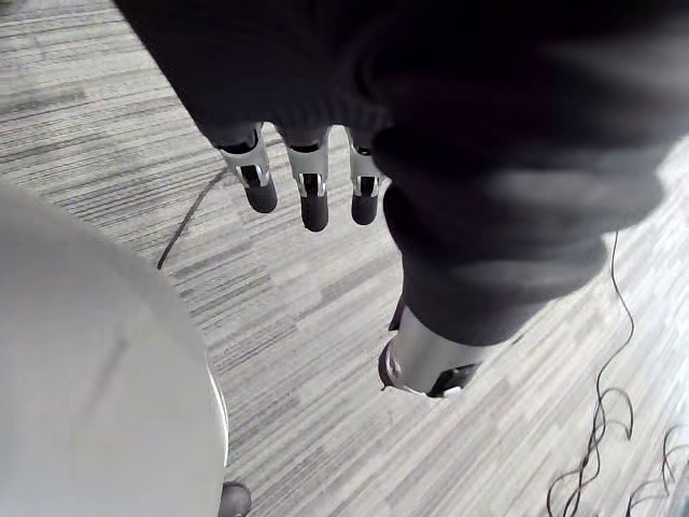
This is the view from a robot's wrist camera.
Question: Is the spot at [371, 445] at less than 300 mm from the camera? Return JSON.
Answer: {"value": false}

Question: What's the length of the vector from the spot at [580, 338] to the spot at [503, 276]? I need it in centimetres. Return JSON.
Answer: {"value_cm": 124.2}

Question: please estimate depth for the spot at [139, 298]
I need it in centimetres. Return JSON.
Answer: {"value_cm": 22.1}

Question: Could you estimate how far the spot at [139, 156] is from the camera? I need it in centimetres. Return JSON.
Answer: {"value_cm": 55.8}

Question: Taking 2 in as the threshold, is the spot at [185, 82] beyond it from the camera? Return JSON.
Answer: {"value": true}

